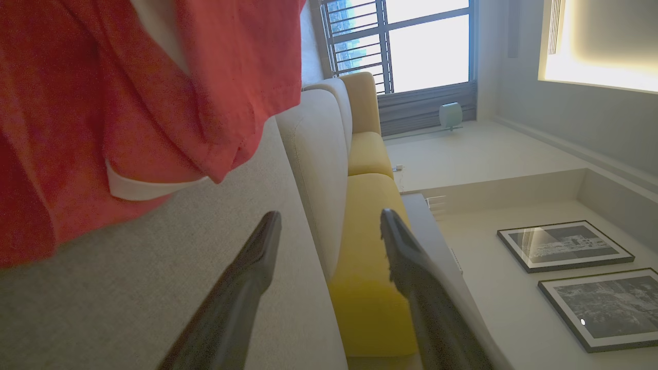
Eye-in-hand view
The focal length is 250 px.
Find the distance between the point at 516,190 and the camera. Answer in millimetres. Its depth is about 1869 mm.
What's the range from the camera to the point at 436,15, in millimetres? Its depth is about 2901 mm.
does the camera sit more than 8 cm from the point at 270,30 yep
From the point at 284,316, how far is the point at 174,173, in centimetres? They're about 25 cm apart.
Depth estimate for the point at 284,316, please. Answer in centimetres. About 32 cm from the camera.
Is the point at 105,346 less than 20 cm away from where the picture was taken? yep
